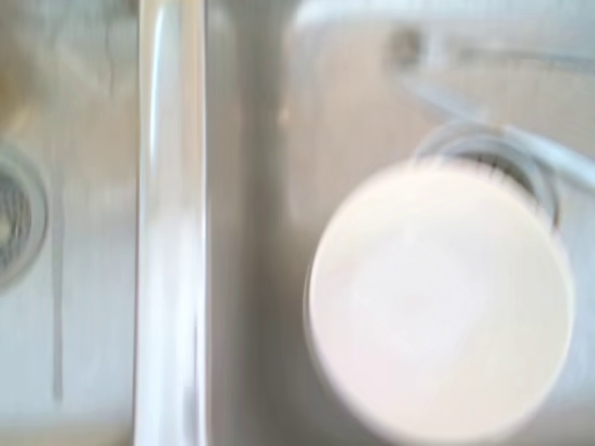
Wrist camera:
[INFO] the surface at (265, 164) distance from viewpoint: 45.8 cm
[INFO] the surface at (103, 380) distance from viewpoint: 43.9 cm
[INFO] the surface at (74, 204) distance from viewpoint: 45.4 cm
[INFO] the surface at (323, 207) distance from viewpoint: 45.7 cm
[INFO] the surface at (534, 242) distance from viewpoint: 35.4 cm
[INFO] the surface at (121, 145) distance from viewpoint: 45.9 cm
